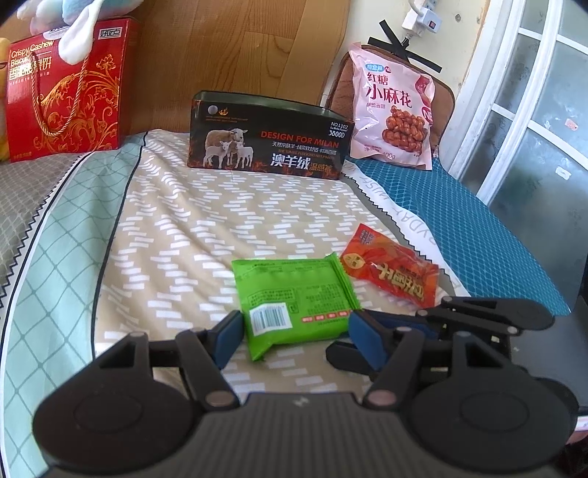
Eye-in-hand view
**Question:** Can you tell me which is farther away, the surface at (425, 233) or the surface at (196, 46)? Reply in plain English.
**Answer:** Between the surface at (196, 46) and the surface at (425, 233), the one that lies farther from the camera is the surface at (196, 46).

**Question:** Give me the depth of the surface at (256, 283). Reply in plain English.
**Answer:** From the lens, the surface at (256, 283) is about 0.167 meters away.

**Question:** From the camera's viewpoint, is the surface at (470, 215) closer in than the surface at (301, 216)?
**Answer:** no

